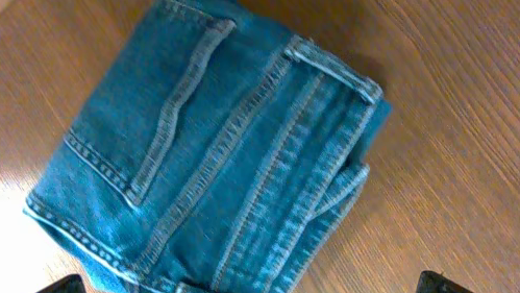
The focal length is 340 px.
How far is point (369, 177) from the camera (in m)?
0.264
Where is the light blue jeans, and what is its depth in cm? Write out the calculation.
Location: (194, 195)
Endpoints: (92, 95), (325, 240)
Apparent size = √((325 - 92)² + (240 - 95)²) = 274 px
Real size ≈ 20.7 cm
Depth = focal length · real size / apparent size = 340 · 20.7 / 274 = 25.7 cm
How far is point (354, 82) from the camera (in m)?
0.201
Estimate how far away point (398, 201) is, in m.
0.260
